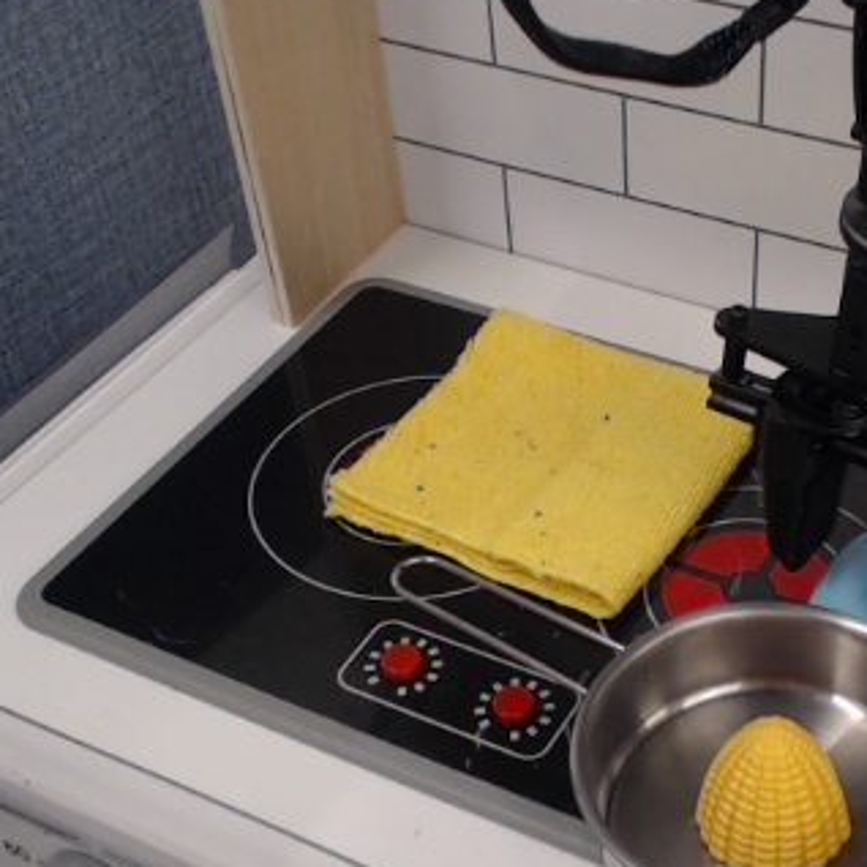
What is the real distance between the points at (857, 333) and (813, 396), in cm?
3.0
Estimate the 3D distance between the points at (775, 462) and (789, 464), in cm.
0.4
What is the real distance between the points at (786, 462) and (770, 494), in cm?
1.4
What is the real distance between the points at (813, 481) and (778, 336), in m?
0.041
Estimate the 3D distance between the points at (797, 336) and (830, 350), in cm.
1.0
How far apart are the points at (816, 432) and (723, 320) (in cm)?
3.9
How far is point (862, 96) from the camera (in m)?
0.380
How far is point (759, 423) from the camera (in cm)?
45.1
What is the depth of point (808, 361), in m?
0.428
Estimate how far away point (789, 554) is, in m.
0.464
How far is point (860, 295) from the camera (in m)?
0.402
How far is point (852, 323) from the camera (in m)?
0.408
